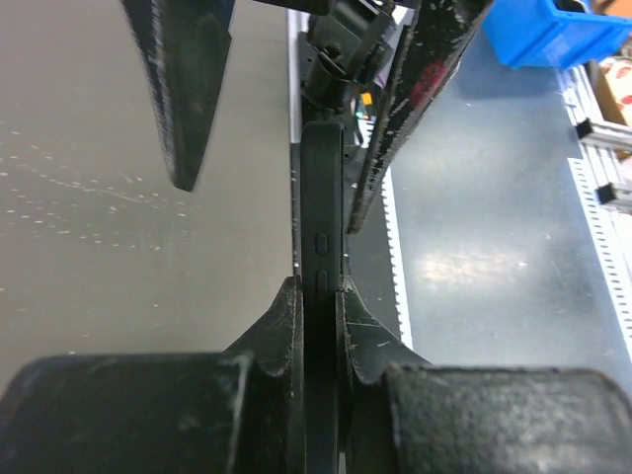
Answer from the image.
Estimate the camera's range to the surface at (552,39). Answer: 24.1 in
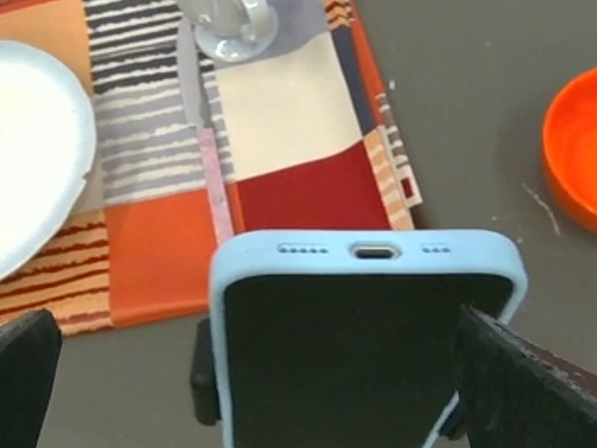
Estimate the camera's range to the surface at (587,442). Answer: 3.6 in
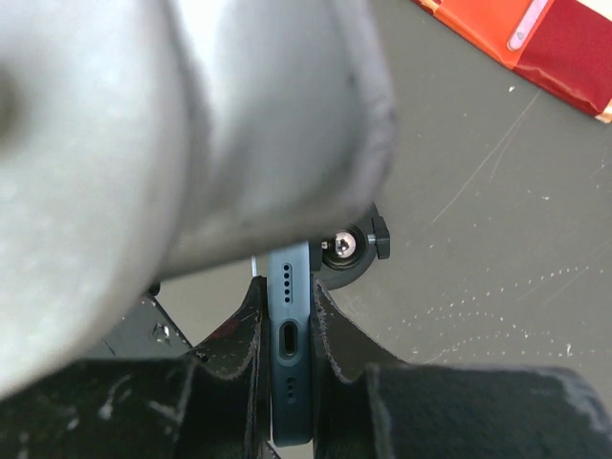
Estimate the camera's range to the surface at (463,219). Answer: 14.6 in
